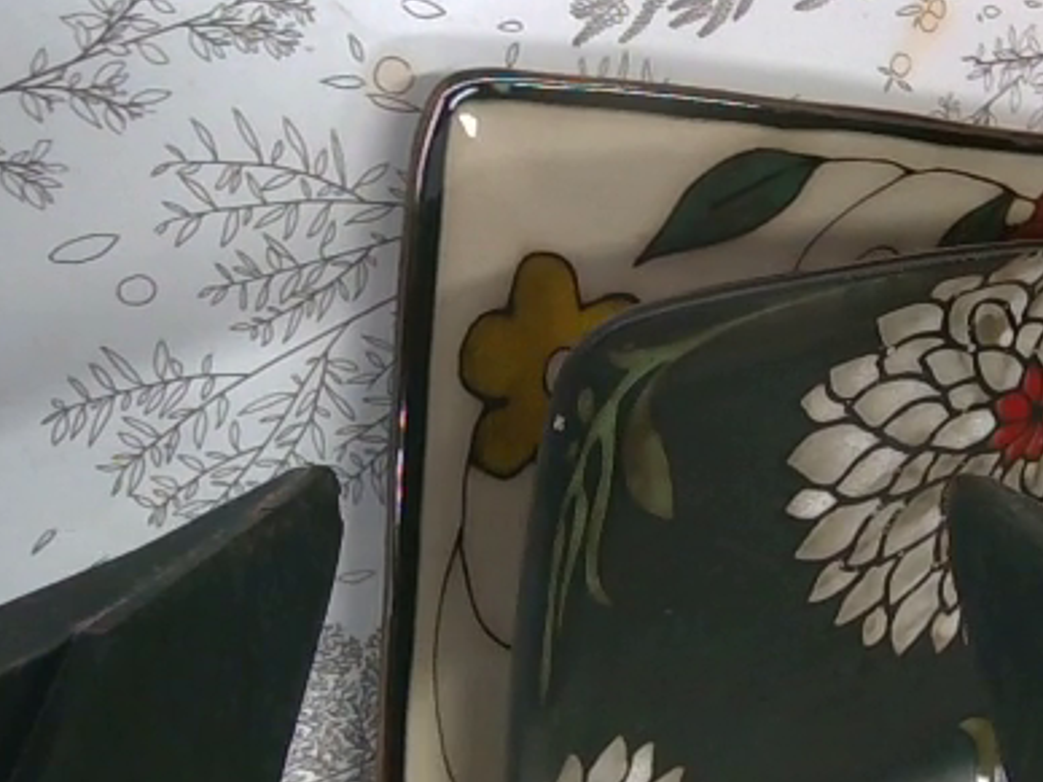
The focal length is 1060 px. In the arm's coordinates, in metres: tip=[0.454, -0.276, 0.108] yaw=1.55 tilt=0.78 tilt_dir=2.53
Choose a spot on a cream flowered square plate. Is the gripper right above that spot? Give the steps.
Cream flowered square plate: at (501, 253)
Going straight down, the gripper lands at: (555, 434)
Offset right in the picture ≈ 0.006 m, after correcting for the viewing angle (in raw pixels, the point is left of the landing spot)
Offset up in the picture ≈ 0.024 m
Picture right, in the arm's axes = (cos(yaw), sin(yaw)) = (cos(1.55), sin(1.55)) = (0.021, 1.000)
Picture up, in the arm's axes = (-sin(yaw), cos(yaw)) = (-1.000, 0.021)
Move = offset right · picture right + offset up · picture up = 0.006 · (0.021, 1.000) + 0.024 · (-1.000, 0.021) = (-0.024, 0.007) m
Target = tip + move = (0.454, -0.276) + (-0.024, 0.007) = (0.430, -0.269) m
Length of the move = √((-0.024)² + 0.007²) = 0.025 m
Lined up (within 0.02 m)? 0.025 ≥ 0.02, so no
